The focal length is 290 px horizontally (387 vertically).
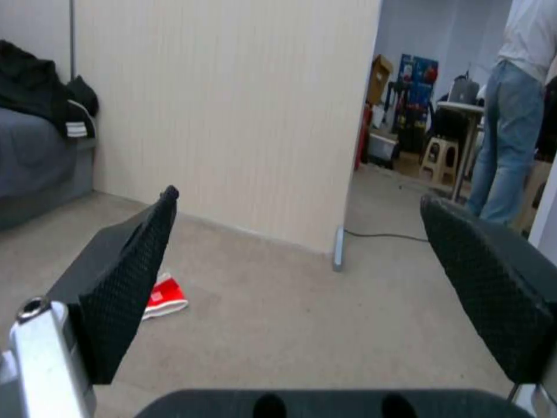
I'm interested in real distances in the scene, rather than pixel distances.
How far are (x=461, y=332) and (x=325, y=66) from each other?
2.918 ft

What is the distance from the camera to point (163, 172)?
1338 millimetres

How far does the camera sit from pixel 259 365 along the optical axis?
709 mm

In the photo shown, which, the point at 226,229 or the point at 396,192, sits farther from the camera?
the point at 396,192

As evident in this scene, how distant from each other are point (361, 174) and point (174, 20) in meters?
2.349

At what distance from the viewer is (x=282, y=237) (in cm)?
133.4

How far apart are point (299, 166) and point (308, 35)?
0.399 metres

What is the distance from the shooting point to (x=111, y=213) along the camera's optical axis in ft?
4.075

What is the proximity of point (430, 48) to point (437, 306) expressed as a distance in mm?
5631

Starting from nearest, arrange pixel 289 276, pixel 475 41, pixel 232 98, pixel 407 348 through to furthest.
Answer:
pixel 407 348 < pixel 289 276 < pixel 232 98 < pixel 475 41

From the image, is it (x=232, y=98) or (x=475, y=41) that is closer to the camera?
(x=232, y=98)

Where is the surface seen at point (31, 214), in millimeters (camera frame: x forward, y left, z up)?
(1075, 921, -16)

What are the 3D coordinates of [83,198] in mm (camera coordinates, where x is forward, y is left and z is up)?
(1324, 894, 37)

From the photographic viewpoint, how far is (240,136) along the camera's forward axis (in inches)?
49.82

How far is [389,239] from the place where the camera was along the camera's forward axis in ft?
5.356

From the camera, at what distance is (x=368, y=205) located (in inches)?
83.94

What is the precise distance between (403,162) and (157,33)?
4232 mm

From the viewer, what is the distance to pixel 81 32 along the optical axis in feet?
4.116

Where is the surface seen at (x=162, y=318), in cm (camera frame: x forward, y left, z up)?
(77.6, 31.0, -22.1)

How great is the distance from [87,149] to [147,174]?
10.44 inches

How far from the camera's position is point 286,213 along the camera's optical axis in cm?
131.0

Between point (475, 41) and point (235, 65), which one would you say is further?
point (475, 41)

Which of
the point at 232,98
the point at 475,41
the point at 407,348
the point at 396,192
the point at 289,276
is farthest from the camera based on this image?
the point at 475,41
